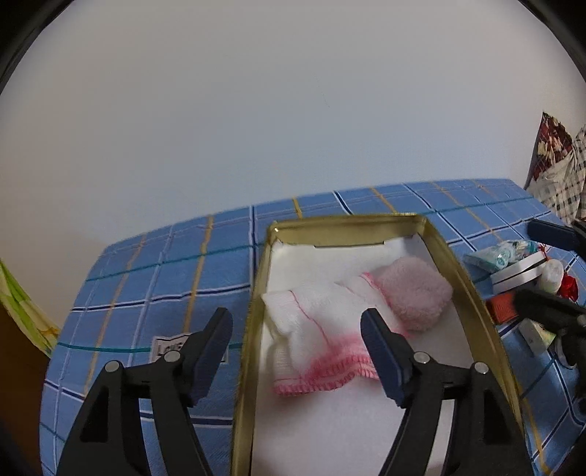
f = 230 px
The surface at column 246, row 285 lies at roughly 24.8 centimeters from the camera.
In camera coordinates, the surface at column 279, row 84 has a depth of 25.5 centimeters.
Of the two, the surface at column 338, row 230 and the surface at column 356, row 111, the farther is the surface at column 356, row 111.
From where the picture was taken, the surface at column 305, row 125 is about 30.5 centimeters away.
